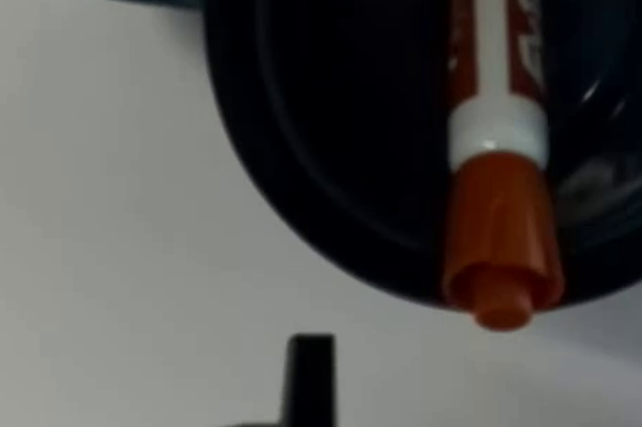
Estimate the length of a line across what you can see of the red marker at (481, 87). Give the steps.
Physical size ≈ 1.6 cm
Endpoints: (448, 87), (544, 87)
Size in the image = 544 - 448 = 96 px
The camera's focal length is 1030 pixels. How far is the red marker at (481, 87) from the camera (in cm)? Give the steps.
Distance = focal length × physical size / size in the image = 1030 × 1.6 / 96 = 17.2 cm
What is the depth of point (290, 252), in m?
0.270
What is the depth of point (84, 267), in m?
0.271
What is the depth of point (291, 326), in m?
0.275
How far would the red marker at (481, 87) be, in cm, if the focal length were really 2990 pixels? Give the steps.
Distance = focal length × physical size / size in the image = 2990 × 1.6 / 96 = 49.8 cm
